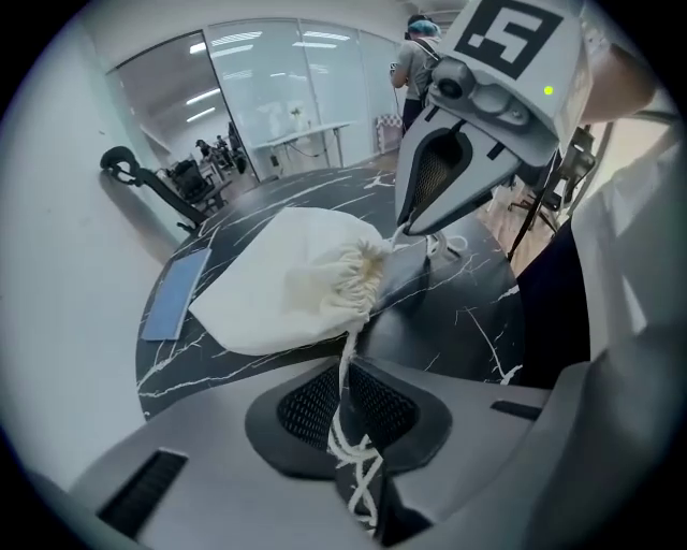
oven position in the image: oven not visible
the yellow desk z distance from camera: not in the image
pixel of the long white desk: (307,131)
